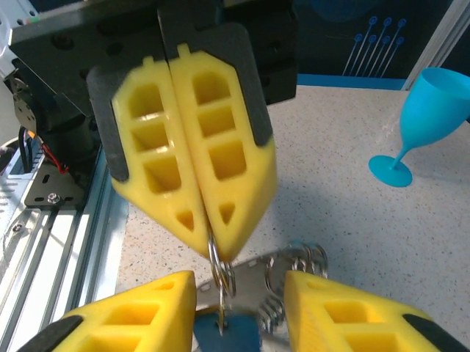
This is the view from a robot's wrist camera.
1. With depth held fixed, what translation aligns the gripper with the small blue-headed silver key at pixel column 225, row 333? Round it.
left by 1 centimetre, down by 2 centimetres
